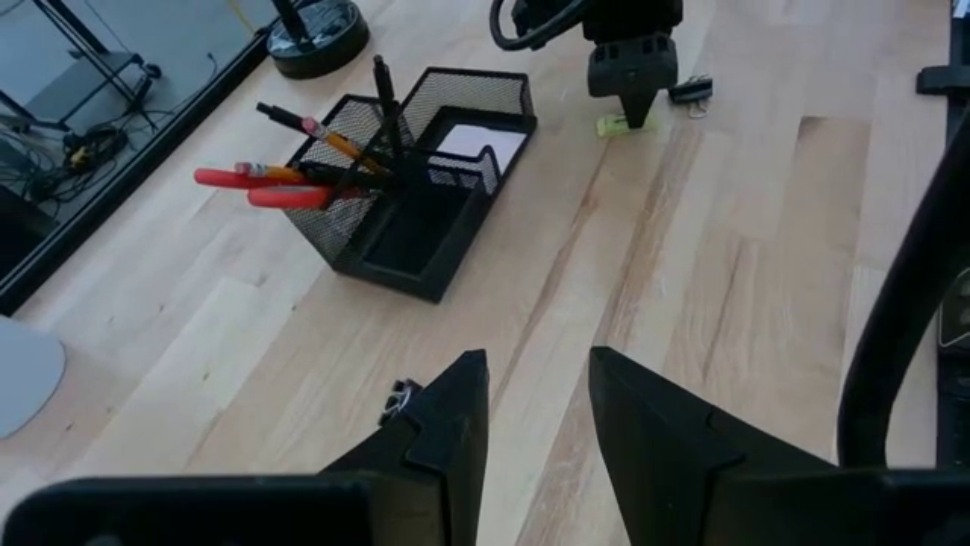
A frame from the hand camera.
### vertical offset, wrist-cam image, gripper line to the yellow-green eraser-like block
No need to be exact. Reply in plain English.
In the wrist view, the vertical jog that puts the tool tip in line with the yellow-green eraser-like block is 0.04 metres up.

### What's the fingertip-to-target distance if the target is the organizer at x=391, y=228? No need to be exact. Reply in plain English.
Straight-line range from the fingertips to the organizer: 0.32 metres.

### how far away is the yellow-green eraser-like block from the camera in this shot
No need to be exact. Reply in plain English.
The yellow-green eraser-like block is at a depth of 0.44 metres.

